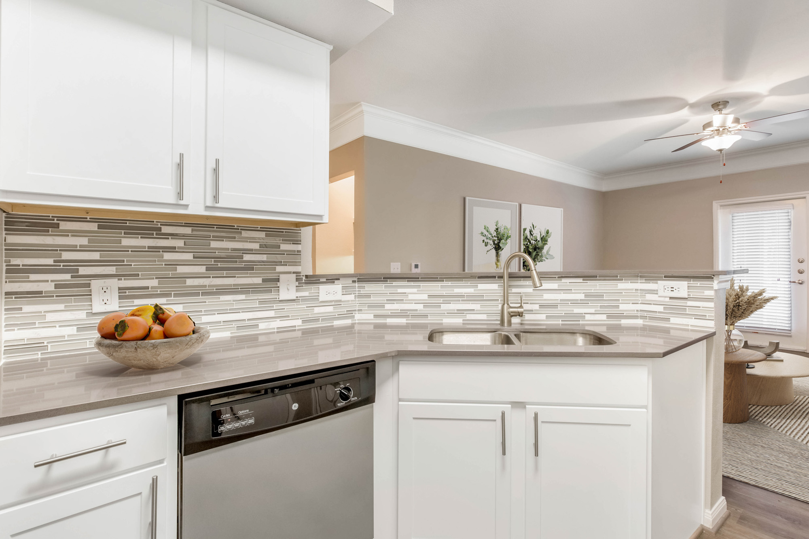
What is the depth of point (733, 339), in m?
3.004
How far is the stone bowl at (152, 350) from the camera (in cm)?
112.8
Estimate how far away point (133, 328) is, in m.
1.117
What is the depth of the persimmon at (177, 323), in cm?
117.8
